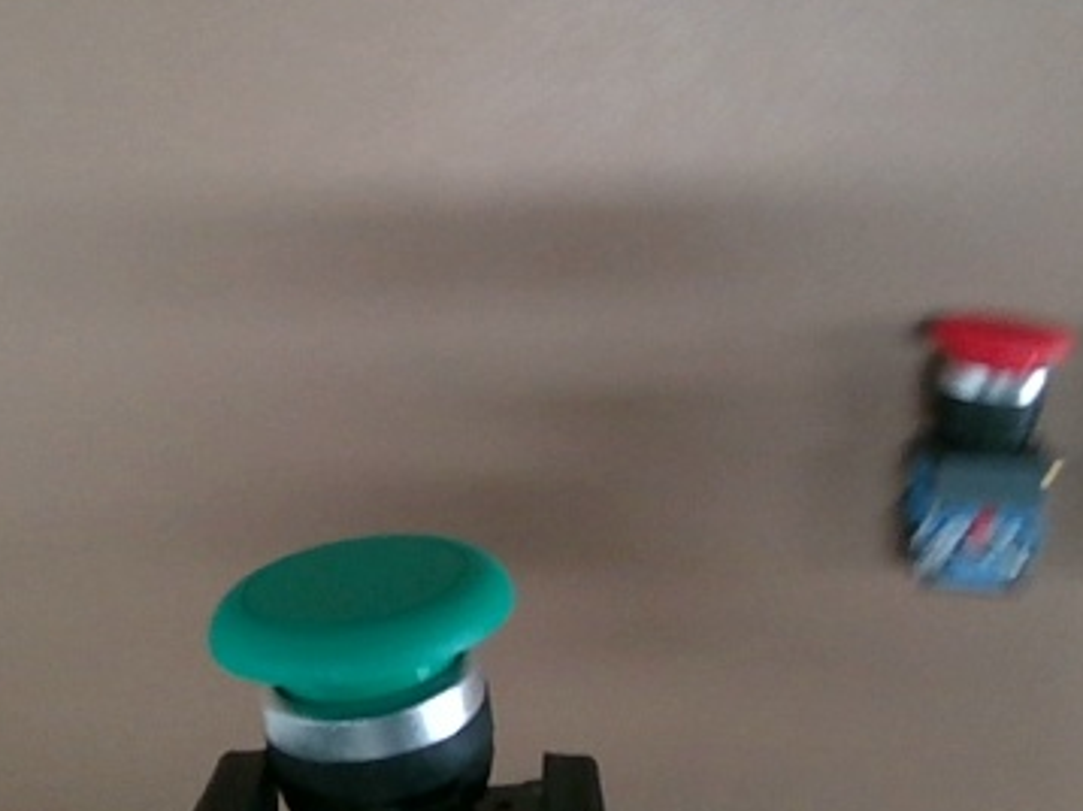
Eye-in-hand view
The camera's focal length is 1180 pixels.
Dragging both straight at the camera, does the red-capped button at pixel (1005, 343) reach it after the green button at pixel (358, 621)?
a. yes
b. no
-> a
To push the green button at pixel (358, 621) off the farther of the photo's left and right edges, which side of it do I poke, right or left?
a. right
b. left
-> b
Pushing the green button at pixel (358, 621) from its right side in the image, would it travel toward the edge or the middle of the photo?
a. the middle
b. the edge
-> b
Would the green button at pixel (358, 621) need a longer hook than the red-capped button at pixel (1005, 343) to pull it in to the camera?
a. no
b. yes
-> a
